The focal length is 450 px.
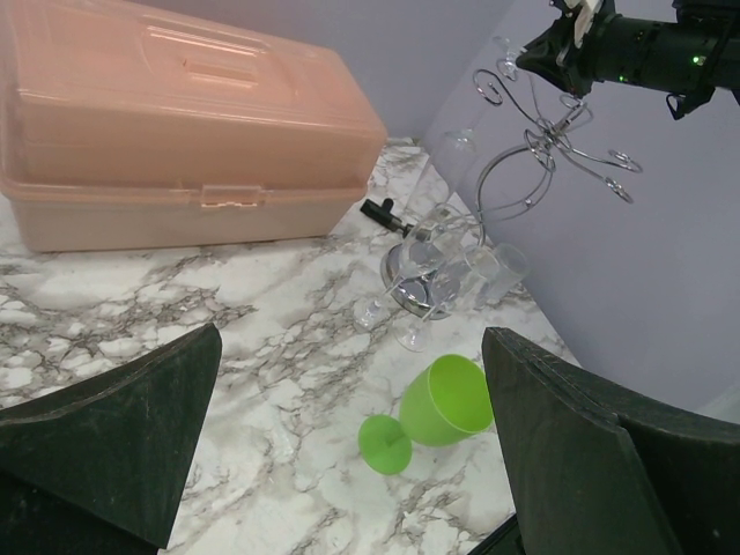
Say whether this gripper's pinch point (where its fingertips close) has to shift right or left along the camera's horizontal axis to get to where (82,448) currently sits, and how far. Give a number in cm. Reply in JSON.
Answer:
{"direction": "left", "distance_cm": 4.4}

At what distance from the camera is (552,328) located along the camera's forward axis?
87.6 centimetres

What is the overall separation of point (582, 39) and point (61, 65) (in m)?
0.480

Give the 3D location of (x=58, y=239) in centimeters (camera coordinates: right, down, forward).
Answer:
(-34.6, -4.7, 49.2)

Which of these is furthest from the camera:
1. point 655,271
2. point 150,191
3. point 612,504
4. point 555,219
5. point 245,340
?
point 555,219

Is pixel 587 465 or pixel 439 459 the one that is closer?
pixel 587 465

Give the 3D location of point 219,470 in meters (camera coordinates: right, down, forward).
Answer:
(-0.158, 0.192, 0.462)

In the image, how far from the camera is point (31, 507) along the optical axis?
6.6cm

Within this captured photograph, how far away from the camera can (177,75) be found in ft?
1.519

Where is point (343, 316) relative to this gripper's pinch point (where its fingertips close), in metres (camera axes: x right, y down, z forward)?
(-0.036, 0.029, 0.507)

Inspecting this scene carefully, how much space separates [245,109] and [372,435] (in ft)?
1.333

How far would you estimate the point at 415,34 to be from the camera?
0.809 metres

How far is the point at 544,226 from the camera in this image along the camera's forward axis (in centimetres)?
89.0

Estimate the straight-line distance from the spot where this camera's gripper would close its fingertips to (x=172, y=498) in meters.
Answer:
0.067

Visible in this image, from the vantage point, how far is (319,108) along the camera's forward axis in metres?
0.546

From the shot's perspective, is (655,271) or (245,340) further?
(655,271)

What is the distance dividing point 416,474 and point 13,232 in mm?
549

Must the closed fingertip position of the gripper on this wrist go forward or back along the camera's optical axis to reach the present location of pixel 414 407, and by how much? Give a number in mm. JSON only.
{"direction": "forward", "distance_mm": 311}

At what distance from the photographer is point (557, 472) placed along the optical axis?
93 mm

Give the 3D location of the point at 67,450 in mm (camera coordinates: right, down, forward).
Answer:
(-50, 27, 73)

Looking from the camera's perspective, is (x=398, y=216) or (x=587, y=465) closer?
(x=587, y=465)

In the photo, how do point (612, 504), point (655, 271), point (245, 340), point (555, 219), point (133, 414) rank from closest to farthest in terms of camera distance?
point (612, 504) → point (133, 414) → point (245, 340) → point (655, 271) → point (555, 219)

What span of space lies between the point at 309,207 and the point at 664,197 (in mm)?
567

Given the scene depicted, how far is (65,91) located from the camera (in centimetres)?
38.2

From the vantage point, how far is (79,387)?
0.094 metres

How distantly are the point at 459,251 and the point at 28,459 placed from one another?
537 mm

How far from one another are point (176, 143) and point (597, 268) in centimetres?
72.1
